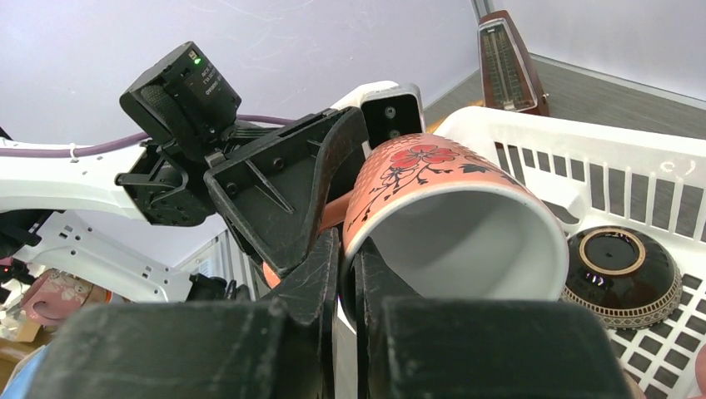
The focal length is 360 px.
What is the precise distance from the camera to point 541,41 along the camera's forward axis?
0.706m

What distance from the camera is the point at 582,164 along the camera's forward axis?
0.413 m

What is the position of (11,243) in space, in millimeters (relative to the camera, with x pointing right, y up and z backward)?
(-370, -47, -384)

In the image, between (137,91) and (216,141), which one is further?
(216,141)

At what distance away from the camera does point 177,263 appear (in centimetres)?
85.7

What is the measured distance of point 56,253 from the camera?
1.367 ft

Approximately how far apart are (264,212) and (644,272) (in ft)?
1.167

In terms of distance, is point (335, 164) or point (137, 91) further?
point (137, 91)

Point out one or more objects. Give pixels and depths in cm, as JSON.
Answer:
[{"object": "mug", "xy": [466, 224], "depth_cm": 16.6}, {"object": "brown bowl", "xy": [620, 266], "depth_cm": 33.7}]

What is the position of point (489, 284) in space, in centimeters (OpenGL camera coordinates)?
(5.9, -3.7, -15.9)

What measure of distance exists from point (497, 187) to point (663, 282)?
13.16 inches

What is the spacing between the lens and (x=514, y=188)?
11.5cm

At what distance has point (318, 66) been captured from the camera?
0.736 metres

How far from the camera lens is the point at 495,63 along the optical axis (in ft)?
1.711

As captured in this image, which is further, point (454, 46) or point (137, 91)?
point (454, 46)

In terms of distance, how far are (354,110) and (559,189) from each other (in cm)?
33.3

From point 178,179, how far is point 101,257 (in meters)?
0.249

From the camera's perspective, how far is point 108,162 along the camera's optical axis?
32.0cm
